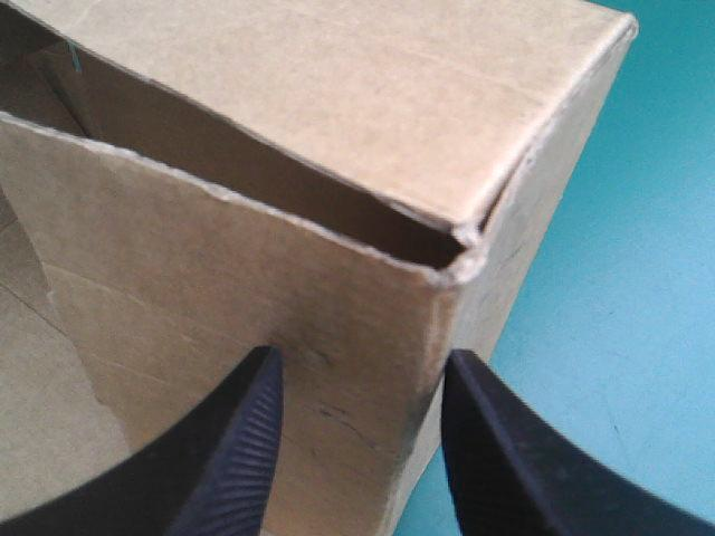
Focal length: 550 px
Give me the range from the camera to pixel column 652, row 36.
37.9 centimeters
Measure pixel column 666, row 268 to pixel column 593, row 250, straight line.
3.7 centimeters
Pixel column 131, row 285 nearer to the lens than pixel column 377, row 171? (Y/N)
N
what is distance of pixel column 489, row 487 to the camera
8.6 centimeters
